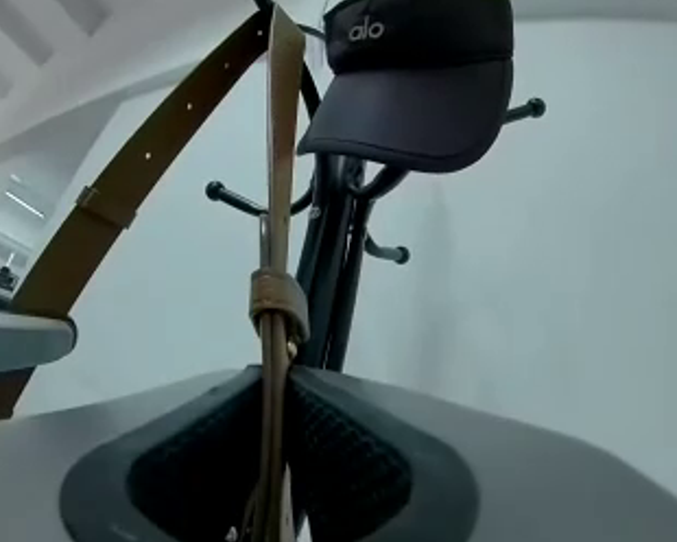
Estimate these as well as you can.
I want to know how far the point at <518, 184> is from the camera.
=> approximately 56.2 centimeters
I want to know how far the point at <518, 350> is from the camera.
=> approximately 47.2 centimeters
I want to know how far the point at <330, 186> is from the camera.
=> approximately 27.3 centimeters
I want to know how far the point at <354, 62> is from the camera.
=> approximately 19.0 centimeters
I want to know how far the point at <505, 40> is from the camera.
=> approximately 18.2 centimeters
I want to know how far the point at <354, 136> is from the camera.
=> approximately 17.9 centimeters
